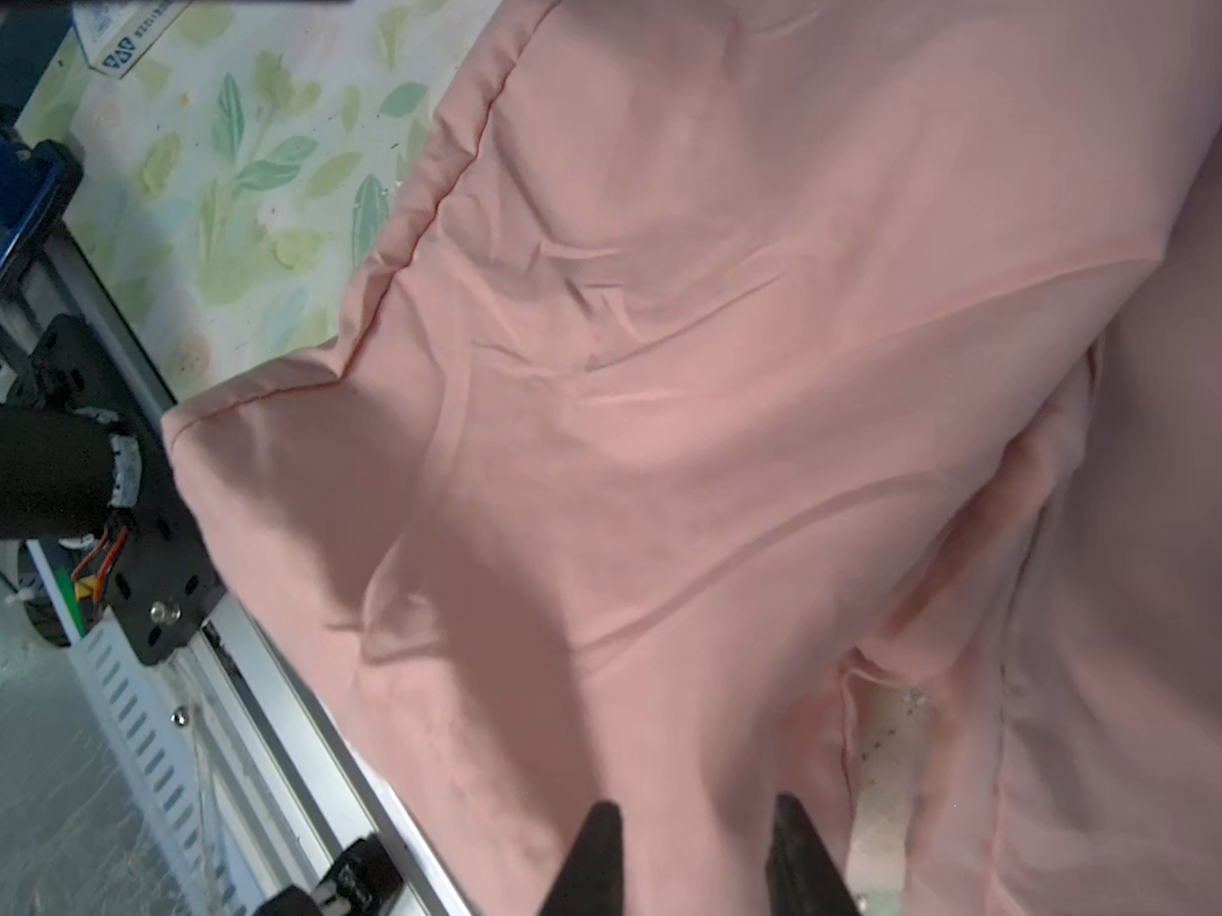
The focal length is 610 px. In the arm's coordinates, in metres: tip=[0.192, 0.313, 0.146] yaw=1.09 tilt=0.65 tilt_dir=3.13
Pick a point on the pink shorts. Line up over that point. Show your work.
Pink shorts: pixel (745, 287)
Spot straight below the gripper: (801, 665)
Gap right in the image ≈ -0.007 m
Gap up in the image ≈ 0.113 m
Image right, in the arm's axes = (cos(yaw), sin(yaw)) = (cos(1.09), sin(1.09)) = (0.462, 0.887)
Image up, in the arm's axes = (-sin(yaw), cos(yaw)) = (-0.887, 0.462)
Move = gap right × image right + gap up × image up = -0.007 × (0.462, 0.887) + 0.113 × (-0.887, 0.462) = (-0.103, 0.046) m
New position = tip + move = (0.192, 0.313) + (-0.103, 0.046) = (0.089, 0.359) m
Length of the move = √((-0.103)² + 0.046²) = 0.113 m
Already lined up (within 0.02 m)? 0.113 ≥ 0.02, so no
